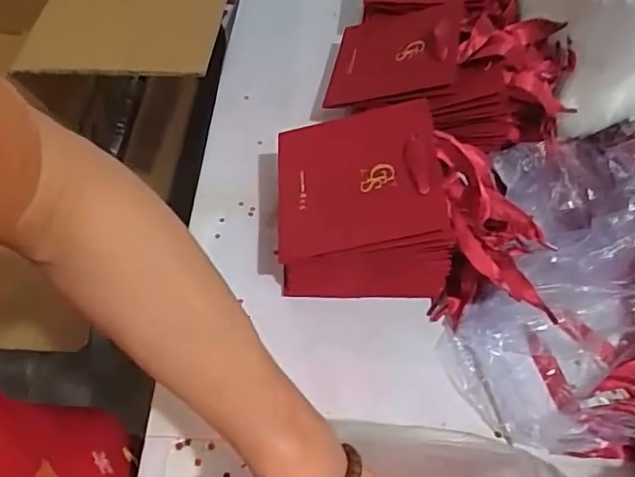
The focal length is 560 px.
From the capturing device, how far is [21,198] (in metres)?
0.230

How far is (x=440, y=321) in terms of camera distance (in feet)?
1.649

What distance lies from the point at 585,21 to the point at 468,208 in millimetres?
246

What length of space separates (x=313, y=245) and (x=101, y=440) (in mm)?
230

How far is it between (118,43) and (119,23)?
4.8cm

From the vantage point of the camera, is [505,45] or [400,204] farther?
[505,45]

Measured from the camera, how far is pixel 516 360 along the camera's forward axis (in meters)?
0.492

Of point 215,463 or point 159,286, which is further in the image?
point 215,463

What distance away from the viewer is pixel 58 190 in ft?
0.827

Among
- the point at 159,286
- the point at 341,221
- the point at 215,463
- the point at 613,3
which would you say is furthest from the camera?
the point at 613,3

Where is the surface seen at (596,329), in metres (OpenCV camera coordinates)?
(0.245, 0.080, 0.495)

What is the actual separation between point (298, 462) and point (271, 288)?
255 millimetres

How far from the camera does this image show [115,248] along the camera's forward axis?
0.254 m

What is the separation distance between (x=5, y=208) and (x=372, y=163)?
1.048 ft

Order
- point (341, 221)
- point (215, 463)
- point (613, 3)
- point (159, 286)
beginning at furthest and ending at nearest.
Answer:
point (613, 3) → point (341, 221) → point (215, 463) → point (159, 286)

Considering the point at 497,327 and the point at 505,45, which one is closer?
the point at 497,327

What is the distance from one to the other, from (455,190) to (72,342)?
1.742ft

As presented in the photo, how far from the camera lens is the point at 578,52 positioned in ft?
1.883

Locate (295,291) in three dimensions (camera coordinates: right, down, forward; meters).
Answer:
(-0.019, 0.046, 0.497)

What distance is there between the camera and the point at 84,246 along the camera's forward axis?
0.253 meters

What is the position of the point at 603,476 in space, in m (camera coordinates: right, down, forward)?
(0.223, 0.186, 0.440)

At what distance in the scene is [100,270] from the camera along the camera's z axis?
25.8 cm

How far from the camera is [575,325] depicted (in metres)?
0.494
